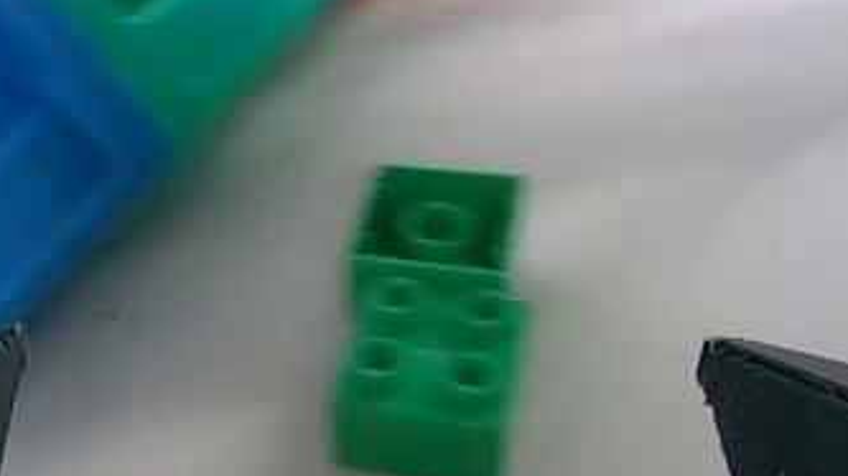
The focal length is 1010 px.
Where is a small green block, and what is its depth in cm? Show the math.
Pixel: (439, 225)
Endpoints: (361, 233), (513, 246)
Size in pixels = sqrt((513 - 361)^2 + (246 - 233)^2) = 153 px
Real size: about 3.2 cm
Distance = focal length * real size / size in pixels = 1010 * 3.2 / 153 = 21.1 cm
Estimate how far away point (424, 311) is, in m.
0.19
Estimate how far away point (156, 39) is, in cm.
22.2
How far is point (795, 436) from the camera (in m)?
0.09
